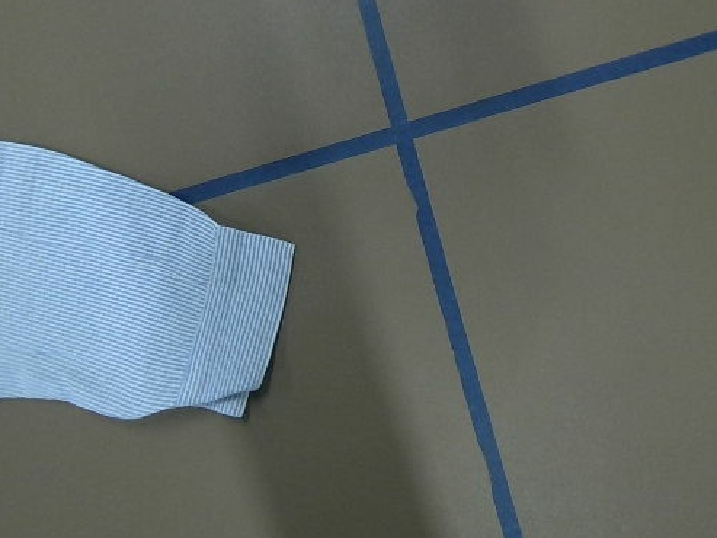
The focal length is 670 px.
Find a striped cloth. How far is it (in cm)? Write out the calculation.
Location: (92, 291)
Endpoints: (92, 409), (116, 174)
Apparent size = √((116 - 92)² + (409 - 174)²) = 236 px
Physical size ≈ 13.5 cm
Distance = focal length · physical size / apparent size = 670 · 13.5 / 236 = 38.3 cm
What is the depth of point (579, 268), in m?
0.37
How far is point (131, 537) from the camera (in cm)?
39.1
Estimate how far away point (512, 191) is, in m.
0.37
